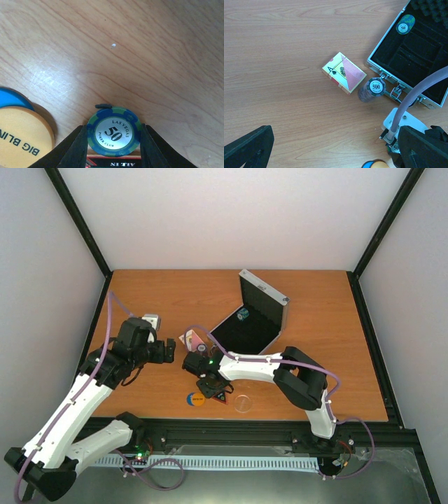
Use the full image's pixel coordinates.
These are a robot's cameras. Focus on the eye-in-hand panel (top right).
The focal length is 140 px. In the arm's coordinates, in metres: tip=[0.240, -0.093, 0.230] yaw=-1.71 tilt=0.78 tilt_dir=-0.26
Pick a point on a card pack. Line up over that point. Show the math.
Card pack: at (344, 73)
Going straight down, the gripper lands at: (324, 133)
Error right in the image ≈ 0.043 m
Error up in the image ≈ 0.137 m
Image right, in the arm's axes = (cos(yaw), sin(yaw)) = (cos(-1.71), sin(-1.71)) = (-0.139, -0.990)
Image up, in the arm's axes = (-sin(yaw), cos(yaw)) = (0.990, -0.139)
Move = error right × image right + error up × image up = 0.043 × (-0.139, -0.990) + 0.137 × (0.990, -0.139) = (0.130, -0.062) m
New position = tip + move = (0.240, -0.093) + (0.130, -0.062) = (0.370, -0.155) m
Distance to move = √(0.130² + (-0.062)²) = 0.144 m
Lined up before moving (within 0.02 m)? 0.144 ≥ 0.02, so no
